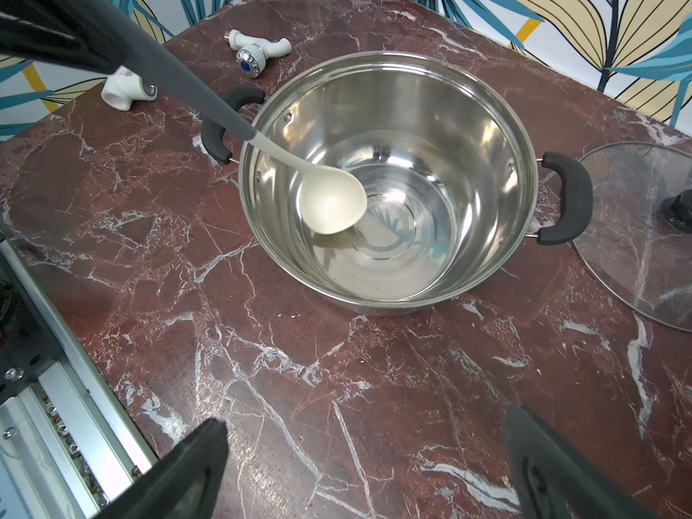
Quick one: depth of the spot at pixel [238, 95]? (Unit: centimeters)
28.8
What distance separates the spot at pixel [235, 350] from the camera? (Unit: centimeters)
32.1
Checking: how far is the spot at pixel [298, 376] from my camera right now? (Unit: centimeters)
30.6
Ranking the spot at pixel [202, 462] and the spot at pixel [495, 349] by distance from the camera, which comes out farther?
spot at pixel [495, 349]
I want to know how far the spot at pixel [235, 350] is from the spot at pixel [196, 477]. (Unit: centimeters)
25.3
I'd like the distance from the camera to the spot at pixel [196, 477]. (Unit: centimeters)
8.2
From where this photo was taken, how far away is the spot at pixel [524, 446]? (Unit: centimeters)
8.1
